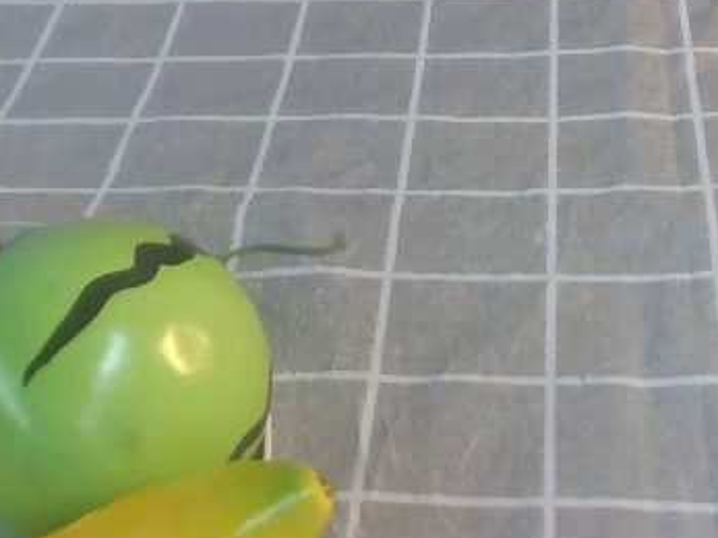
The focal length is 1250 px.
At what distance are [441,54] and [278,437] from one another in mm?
186

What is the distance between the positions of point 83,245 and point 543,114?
0.198 metres

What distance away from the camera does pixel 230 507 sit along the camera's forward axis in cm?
25.3

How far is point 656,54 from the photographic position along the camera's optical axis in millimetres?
455

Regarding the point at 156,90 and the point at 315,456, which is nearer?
the point at 315,456

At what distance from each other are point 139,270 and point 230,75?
7.61 inches

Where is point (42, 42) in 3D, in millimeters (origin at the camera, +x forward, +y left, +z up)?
(492, 119, 86)

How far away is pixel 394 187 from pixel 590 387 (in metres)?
0.106

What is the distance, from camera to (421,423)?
33.7 centimetres

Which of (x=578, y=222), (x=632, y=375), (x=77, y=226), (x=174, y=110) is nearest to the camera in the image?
(x=77, y=226)

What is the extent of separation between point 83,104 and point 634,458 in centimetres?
24.2

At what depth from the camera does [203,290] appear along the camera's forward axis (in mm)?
293

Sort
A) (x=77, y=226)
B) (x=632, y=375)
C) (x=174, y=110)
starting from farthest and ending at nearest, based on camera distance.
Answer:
(x=174, y=110) > (x=632, y=375) > (x=77, y=226)

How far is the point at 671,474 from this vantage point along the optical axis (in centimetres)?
31.6

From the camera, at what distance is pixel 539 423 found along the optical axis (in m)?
0.333

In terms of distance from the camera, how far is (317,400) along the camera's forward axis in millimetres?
346

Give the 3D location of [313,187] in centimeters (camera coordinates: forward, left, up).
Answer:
(41.5, 1.5, 2.7)

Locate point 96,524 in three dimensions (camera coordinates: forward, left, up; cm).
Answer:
(26.2, 5.3, -5.2)

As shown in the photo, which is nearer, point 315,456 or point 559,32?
point 315,456

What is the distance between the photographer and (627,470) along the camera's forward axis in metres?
0.319

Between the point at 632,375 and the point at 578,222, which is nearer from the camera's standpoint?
the point at 632,375

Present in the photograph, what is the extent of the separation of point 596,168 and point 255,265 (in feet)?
0.383

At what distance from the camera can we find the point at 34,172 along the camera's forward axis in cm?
43.2
